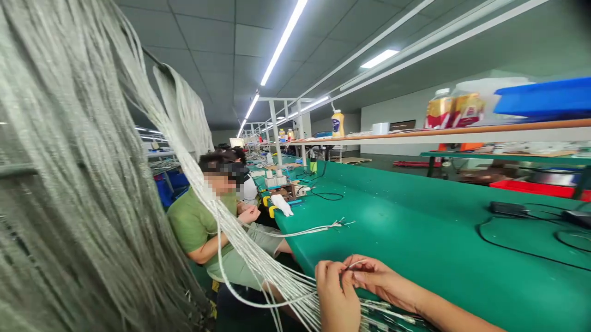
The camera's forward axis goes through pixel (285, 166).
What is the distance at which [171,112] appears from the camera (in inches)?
31.78

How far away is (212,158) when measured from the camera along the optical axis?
64.1 cm

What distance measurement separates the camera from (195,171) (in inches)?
15.76

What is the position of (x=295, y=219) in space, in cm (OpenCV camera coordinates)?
(4.5, 32.9, 68.1)

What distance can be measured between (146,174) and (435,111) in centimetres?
101.0

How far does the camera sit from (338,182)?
1110mm

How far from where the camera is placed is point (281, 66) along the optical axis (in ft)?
7.92

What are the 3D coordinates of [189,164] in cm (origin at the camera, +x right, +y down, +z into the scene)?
(-26.4, -0.8, 40.3)

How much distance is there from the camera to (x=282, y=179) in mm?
792

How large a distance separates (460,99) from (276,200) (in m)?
0.85

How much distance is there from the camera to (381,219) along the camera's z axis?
584mm

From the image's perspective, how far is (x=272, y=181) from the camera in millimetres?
776

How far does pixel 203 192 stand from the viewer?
0.39m

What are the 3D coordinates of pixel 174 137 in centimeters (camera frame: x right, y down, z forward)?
(-30.4, -10.5, 40.1)
